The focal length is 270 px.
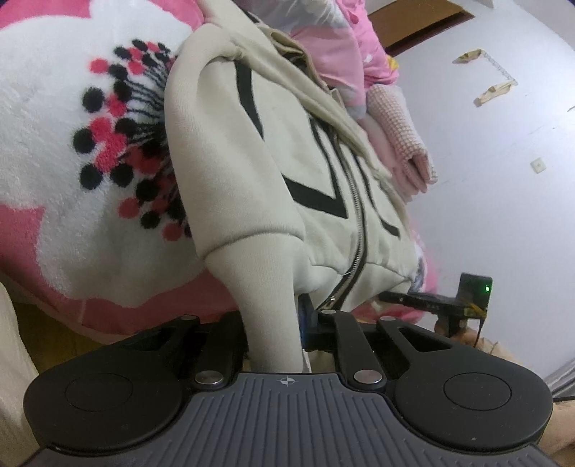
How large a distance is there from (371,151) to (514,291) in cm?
129.0

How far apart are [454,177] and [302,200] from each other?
1.599 meters

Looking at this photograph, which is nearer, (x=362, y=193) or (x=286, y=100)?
(x=286, y=100)

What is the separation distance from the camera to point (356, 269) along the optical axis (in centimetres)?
25.9

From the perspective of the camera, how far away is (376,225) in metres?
0.306

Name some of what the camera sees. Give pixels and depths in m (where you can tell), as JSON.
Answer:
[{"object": "ribbed sleeve cuff", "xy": [266, 287], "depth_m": 0.080}, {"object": "zipper", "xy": [360, 239], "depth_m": 0.260}, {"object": "cream zip hoodie", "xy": [252, 151], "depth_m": 0.104}, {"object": "pink fleece blanket", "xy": [54, 223]}]

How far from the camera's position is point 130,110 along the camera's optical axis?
0.090 metres

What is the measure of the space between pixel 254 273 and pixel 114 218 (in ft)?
0.227

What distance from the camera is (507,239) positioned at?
1.129m

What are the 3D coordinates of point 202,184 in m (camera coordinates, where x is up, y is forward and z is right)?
(0.016, 0.080, -0.027)

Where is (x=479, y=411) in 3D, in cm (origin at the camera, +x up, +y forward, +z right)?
(-4.0, 4.0, 4.4)

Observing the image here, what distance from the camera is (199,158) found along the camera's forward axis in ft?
0.260

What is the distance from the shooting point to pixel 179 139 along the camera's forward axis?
0.262 feet

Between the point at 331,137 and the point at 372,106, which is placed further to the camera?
the point at 372,106

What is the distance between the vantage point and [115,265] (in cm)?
10.8

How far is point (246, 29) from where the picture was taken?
22.1 cm

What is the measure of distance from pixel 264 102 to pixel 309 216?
3.70 inches

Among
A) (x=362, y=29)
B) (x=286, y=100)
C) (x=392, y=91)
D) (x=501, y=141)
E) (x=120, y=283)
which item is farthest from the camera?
(x=501, y=141)
